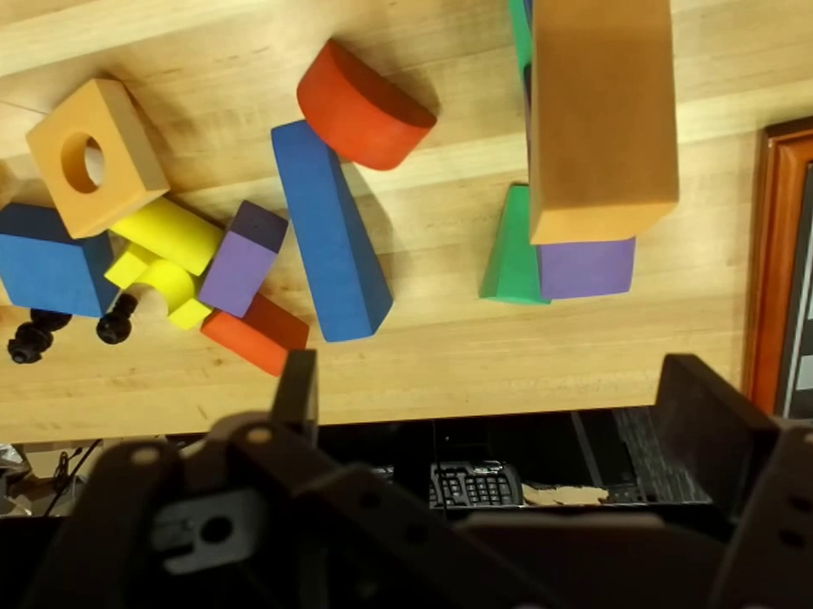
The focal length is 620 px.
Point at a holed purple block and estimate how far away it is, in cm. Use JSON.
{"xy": [587, 269], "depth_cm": 25.6}
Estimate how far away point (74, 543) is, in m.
0.085
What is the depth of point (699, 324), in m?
0.475
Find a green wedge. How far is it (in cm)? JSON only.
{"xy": [515, 253], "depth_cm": 40.1}
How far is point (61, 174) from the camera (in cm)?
39.3
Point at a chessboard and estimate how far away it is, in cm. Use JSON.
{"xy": [775, 279], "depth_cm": 41.7}
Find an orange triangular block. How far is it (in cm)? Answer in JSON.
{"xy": [602, 127], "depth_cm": 17.8}
